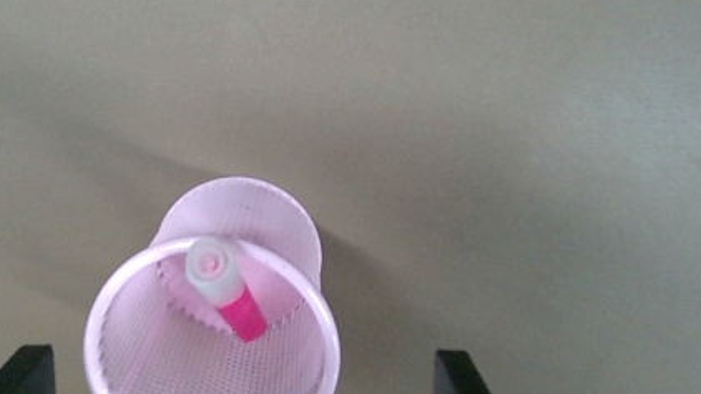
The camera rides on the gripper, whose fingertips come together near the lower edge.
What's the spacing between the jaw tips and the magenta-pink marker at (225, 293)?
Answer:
Roughly 0.056 m.
